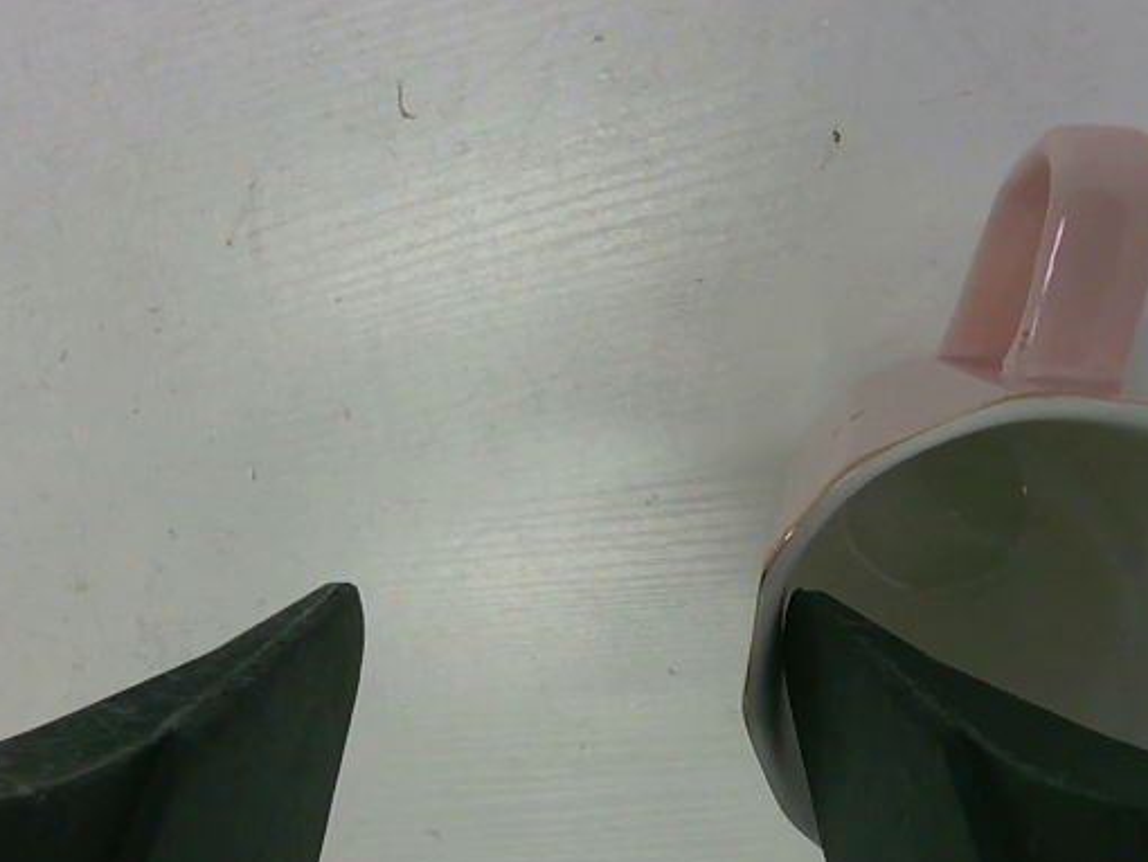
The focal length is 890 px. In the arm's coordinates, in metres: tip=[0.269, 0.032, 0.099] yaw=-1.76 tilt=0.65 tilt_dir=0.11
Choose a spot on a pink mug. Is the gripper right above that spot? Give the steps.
Pink mug: at (1061, 536)
Spot straight below the gripper: (657, 474)
Gap right in the picture ≈ 0.100 m
Gap up in the picture ≈ -0.006 m
Picture right, in the arm's axes = (cos(yaw), sin(yaw)) = (cos(-1.76), sin(-1.76)) = (-0.188, -0.982)
Picture up, in the arm's axes = (-sin(yaw), cos(yaw)) = (0.982, -0.188)
Move = gap right × picture right + gap up × picture up = 0.100 × (-0.188, -0.982) + (-0.006) × (0.982, -0.188) = (-0.025, -0.097) m
Goal = tip + move = (0.269, 0.032) + (-0.025, -0.097) = (0.244, -0.065) m
Distance to move = √((-0.025)² + (-0.097)²) = 0.100 m
Lined up (within 0.02 m)? 0.100 ≥ 0.02, so no
